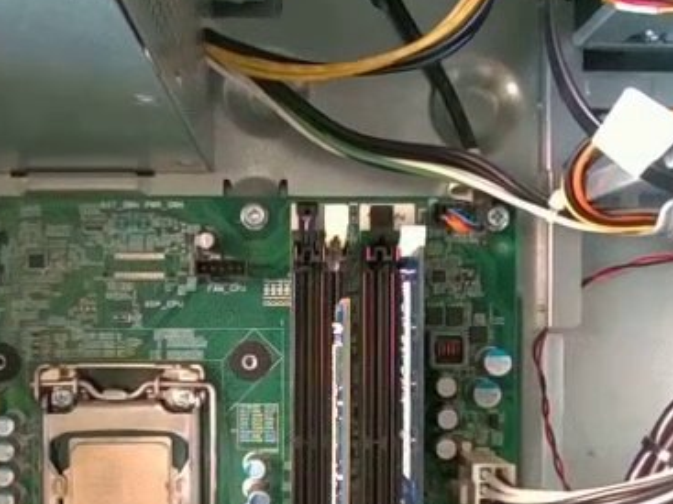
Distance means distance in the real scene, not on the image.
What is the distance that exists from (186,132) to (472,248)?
0.093 meters

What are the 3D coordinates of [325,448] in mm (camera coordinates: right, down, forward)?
(-3, 56, 203)

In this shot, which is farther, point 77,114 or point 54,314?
point 54,314

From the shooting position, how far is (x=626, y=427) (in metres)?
0.237

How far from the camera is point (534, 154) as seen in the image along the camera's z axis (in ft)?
0.779

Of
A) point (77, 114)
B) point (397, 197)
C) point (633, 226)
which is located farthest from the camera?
point (397, 197)

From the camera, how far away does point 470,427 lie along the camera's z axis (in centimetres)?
21.5

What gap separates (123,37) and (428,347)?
12.7 cm

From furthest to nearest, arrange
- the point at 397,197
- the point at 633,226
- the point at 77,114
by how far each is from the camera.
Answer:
the point at 397,197 → the point at 633,226 → the point at 77,114

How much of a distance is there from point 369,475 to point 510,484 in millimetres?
40

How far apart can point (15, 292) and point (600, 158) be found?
170 mm

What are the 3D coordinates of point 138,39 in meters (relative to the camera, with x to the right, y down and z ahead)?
(-0.032, -0.035, 0.121)

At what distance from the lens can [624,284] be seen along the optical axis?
239 mm

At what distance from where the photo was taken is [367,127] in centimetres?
23.5

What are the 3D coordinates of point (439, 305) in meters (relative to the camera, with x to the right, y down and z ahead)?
(0.031, 0.016, 0.220)

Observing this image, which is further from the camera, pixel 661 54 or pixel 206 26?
pixel 661 54

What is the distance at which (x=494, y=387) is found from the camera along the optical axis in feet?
0.692

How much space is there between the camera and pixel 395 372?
203 mm

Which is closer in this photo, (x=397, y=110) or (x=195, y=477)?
(x=195, y=477)

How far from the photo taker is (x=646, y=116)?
0.149 m

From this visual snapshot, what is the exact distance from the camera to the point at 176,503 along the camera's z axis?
20.5cm

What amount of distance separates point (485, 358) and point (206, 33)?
121 mm

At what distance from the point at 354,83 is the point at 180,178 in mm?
62
